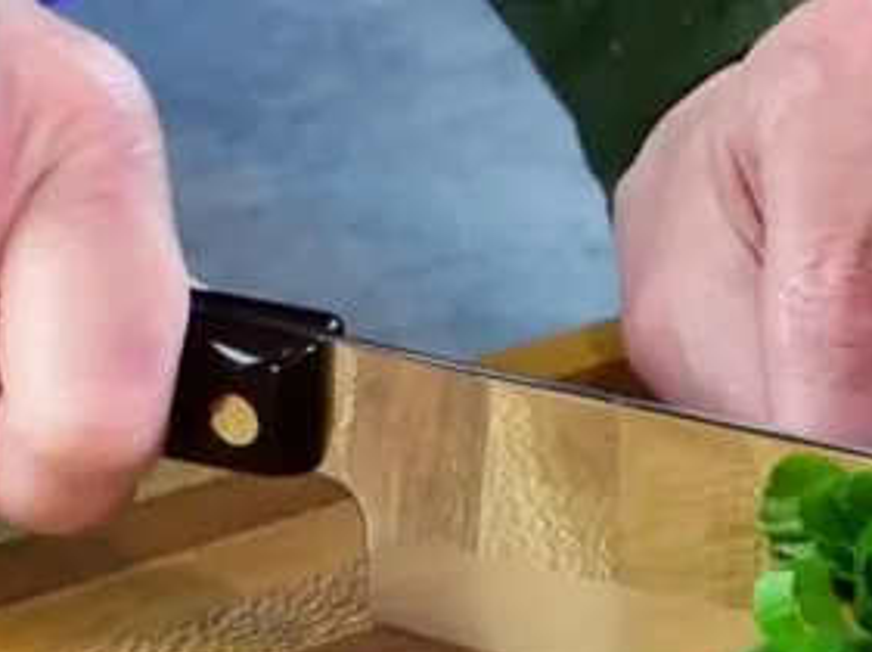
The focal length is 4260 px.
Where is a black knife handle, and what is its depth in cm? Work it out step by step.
Pixel: (252, 386)
Edge pixels: (240, 473), (265, 302)
Size in pixels = √((265 - 240)² + (473 - 302)²) = 173 px
Real size ≈ 2.3 cm
Depth = focal length · real size / size in pixels = 4260 · 2.3 / 173 = 56.6 cm
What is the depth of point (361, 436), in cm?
58.1
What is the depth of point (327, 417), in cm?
58.1
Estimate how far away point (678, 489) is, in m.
0.567
